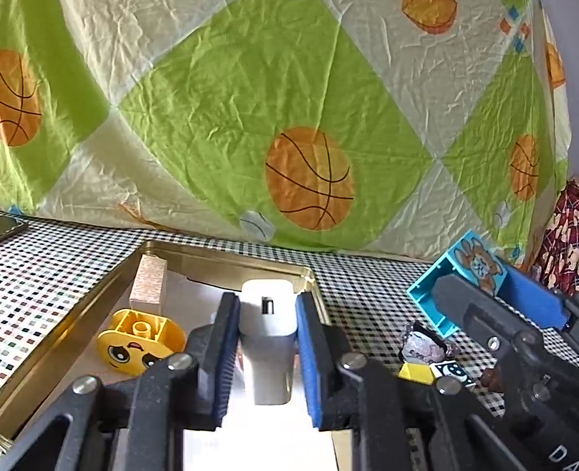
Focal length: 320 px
Q: Which is at less depth: the gold tin at x=70, y=349 or the green-and-cream sheet at x=224, y=76?
A. the green-and-cream sheet
B. the gold tin
A: B
Q: Which is at less depth: the spot at x=49, y=271 or the spot at x=474, y=162?
A. the spot at x=49, y=271
B. the spot at x=474, y=162
A: A
Q: Which is at less depth: the spot at x=193, y=398 or the spot at x=197, y=273?
A. the spot at x=197, y=273
B. the spot at x=193, y=398
A: B
Q: Which is at less depth: the spot at x=6, y=330 or the spot at x=337, y=80?
A. the spot at x=337, y=80
B. the spot at x=6, y=330
A: B
Q: Determine whether the spot at x=465, y=366 is positioned at a distance of less than 0.2 m from the camera.
A. No
B. Yes
A: A
Q: What's the 3D distance the green-and-cream sheet at x=224, y=76 to the spot at x=193, y=398?
A. 0.431 m
B. 0.762 m
C. 0.244 m
A: A
